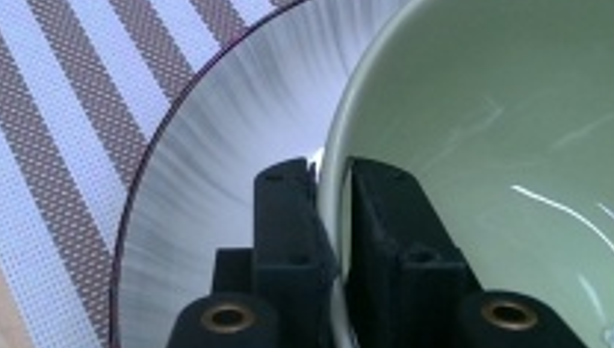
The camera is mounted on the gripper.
The green bowl located at (x=612, y=181) is less than 30 centimeters from camera, true? Yes or no? Answer: Yes.
What distance is the spot at (x=57, y=87) from the camera at? Report lengths in centimetres. Digits only. Answer: 18.5
Compare the depth of the spot at (x=45, y=281) and the spot at (x=134, y=234). Which is farther? Answer: spot at (x=45, y=281)
